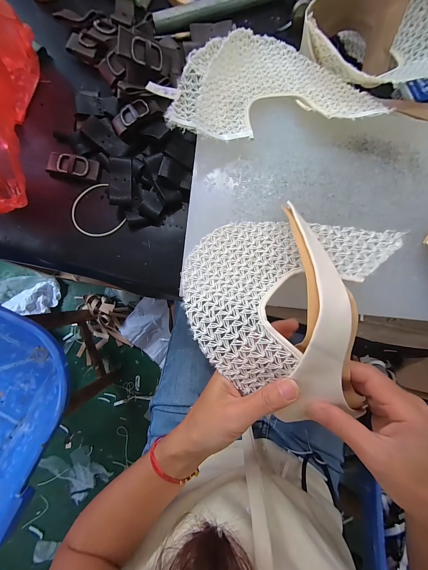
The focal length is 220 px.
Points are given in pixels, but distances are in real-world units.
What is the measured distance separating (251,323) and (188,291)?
7.1 cm

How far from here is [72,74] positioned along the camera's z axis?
1.016 feet

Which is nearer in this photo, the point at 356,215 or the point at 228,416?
the point at 228,416

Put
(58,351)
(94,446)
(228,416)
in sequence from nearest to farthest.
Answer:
(228,416)
(58,351)
(94,446)

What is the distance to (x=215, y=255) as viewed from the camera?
0.245m

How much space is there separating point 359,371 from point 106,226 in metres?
0.309

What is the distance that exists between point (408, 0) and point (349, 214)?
0.939 feet

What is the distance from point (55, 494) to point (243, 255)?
50.14 inches

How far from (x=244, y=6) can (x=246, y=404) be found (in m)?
0.530

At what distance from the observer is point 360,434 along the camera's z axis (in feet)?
0.554

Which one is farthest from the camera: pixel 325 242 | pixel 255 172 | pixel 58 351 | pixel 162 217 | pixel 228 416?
pixel 58 351

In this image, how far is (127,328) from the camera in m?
0.922

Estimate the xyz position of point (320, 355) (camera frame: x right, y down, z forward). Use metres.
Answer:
(0.081, 0.054, 0.171)

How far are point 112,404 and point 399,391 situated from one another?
101.0 cm

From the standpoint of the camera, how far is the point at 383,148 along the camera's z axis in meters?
0.283

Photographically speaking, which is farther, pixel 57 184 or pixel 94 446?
pixel 94 446

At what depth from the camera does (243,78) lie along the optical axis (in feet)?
0.901

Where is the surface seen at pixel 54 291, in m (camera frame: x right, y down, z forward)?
(-0.657, 0.029, 0.926)

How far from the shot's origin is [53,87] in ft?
0.993

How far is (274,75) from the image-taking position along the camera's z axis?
28.1cm

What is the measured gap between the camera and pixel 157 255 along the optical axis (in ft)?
0.937

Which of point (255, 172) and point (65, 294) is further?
point (65, 294)

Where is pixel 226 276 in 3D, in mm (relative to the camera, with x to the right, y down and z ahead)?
(13, -9, 232)
